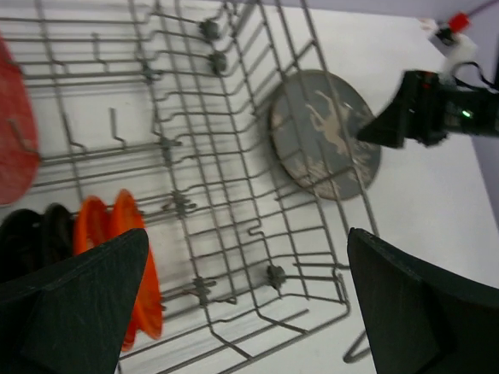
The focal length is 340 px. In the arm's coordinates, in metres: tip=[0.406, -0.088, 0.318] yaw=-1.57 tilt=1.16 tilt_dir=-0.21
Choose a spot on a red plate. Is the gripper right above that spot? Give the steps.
Red plate: at (5, 134)
Spot straight below the gripper: (152, 262)
Offset right in the picture ≈ -0.158 m
Offset up in the picture ≈ 0.120 m
Picture right, in the arm's axes = (cos(yaw), sin(yaw)) = (cos(-1.57), sin(-1.57)) = (0.001, -1.000)
Picture up, in the arm's axes = (-sin(yaw), cos(yaw)) = (1.000, 0.001)
Move = offset right * picture right + offset up * picture up = -0.158 * (0.001, -1.000) + 0.120 * (1.000, 0.001) = (0.120, 0.158) m
Goal = tip + move = (0.406, -0.088) + (0.120, 0.158) = (0.526, 0.070) m
Length of the move = sqrt(0.120^2 + 0.158^2) = 0.198 m
Lined up (within 0.02 m)? 0.198 >= 0.02, so no
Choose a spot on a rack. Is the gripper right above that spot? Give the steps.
Rack: at (240, 117)
Spot straight below the gripper: (152, 262)
Offset right in the picture ≈ 0.117 m
Offset up in the picture ≈ 0.223 m
Picture right, in the arm's axes = (cos(yaw), sin(yaw)) = (cos(-1.57), sin(-1.57)) = (0.001, -1.000)
Picture up, in the arm's axes = (-sin(yaw), cos(yaw)) = (1.000, 0.001)
Move = offset right * picture right + offset up * picture up = 0.117 * (0.001, -1.000) + 0.223 * (1.000, 0.001) = (0.223, -0.117) m
Goal = tip + move = (0.406, -0.088) + (0.223, -0.117) = (0.629, -0.205) m
Length of the move = sqrt(0.223^2 + (-0.117)^2) = 0.252 m
Lined up (within 0.02 m)? 0.252 >= 0.02, so no
